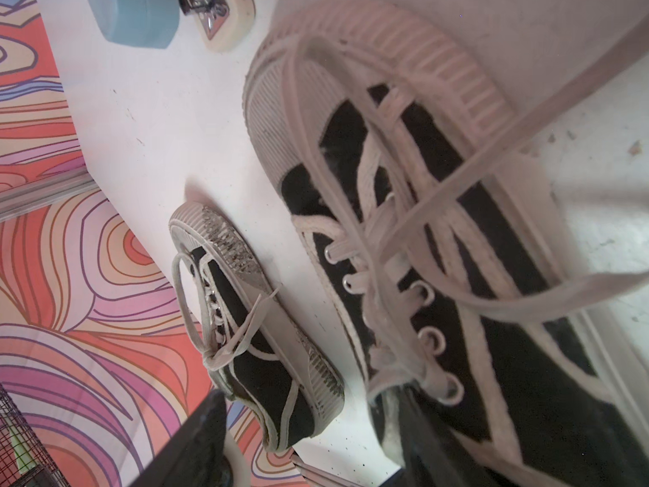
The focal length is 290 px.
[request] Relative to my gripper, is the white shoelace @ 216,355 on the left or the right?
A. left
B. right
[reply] A. left
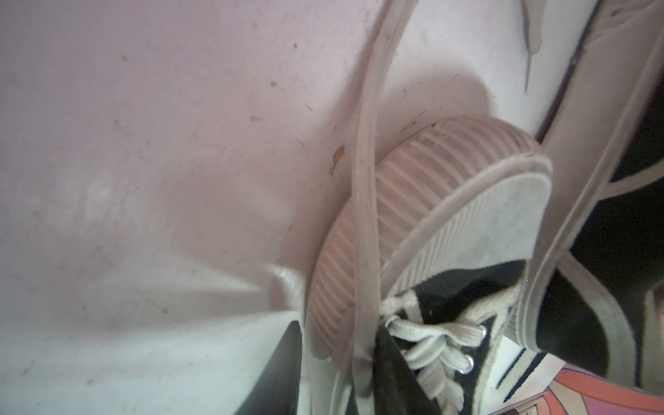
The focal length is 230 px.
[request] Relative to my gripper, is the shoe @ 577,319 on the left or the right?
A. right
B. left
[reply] A. right
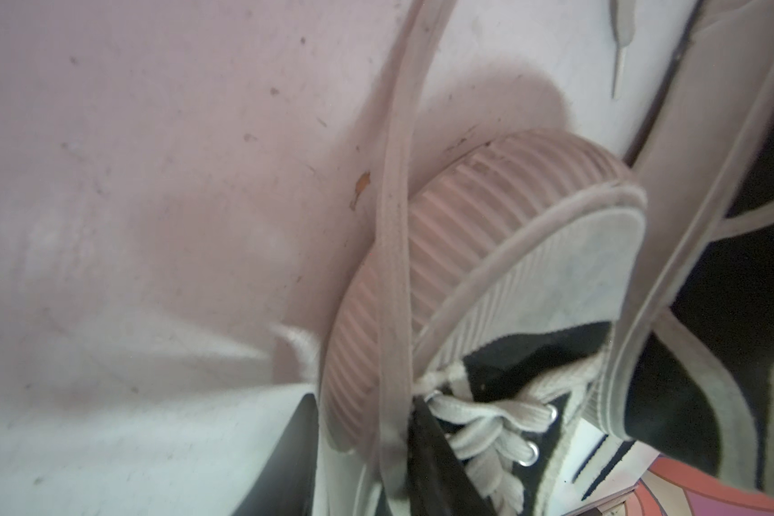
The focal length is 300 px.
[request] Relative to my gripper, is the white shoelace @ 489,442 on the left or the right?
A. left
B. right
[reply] B. right
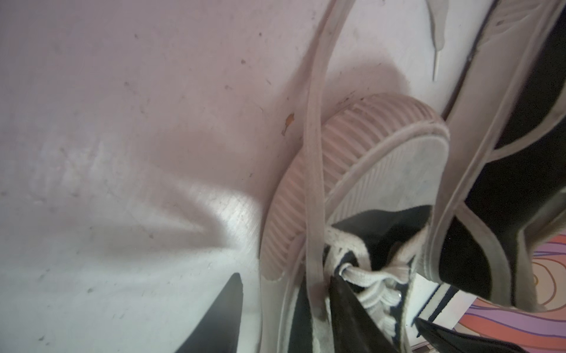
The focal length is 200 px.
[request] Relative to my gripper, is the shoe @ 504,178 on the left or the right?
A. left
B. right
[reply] B. right
